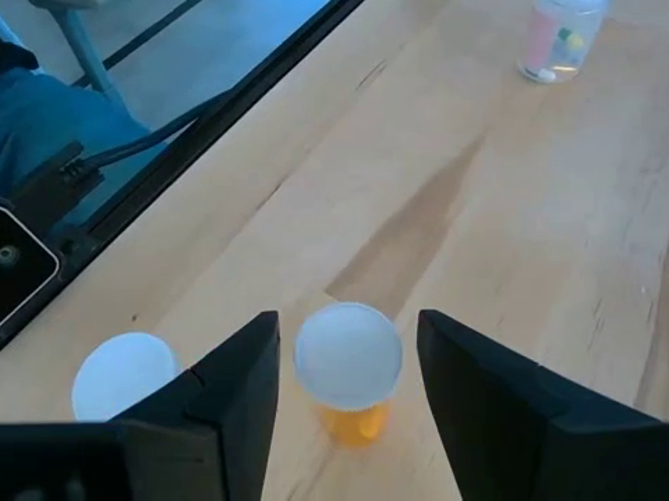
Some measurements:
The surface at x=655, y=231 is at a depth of 19 cm.
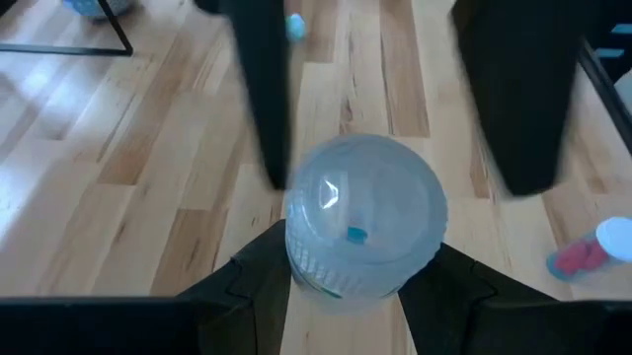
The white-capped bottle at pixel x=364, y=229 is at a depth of 7 cm.
